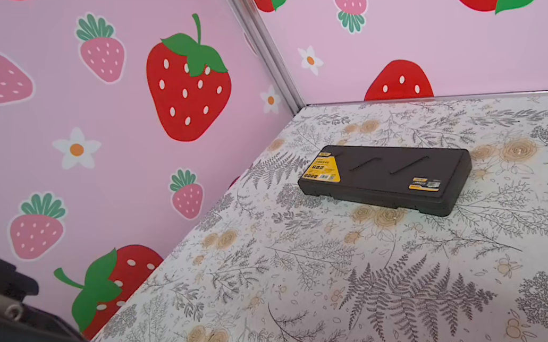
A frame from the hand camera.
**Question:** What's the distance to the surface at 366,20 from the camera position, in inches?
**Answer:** 24 in or so.

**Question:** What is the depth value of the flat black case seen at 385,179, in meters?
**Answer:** It's 0.46 m away.

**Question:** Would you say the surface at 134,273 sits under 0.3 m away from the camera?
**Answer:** Nope.

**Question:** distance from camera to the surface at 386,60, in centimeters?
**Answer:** It's about 64 cm away.

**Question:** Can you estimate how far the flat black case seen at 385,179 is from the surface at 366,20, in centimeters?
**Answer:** Straight line: 30 cm.

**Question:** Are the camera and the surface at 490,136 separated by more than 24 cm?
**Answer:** Yep.

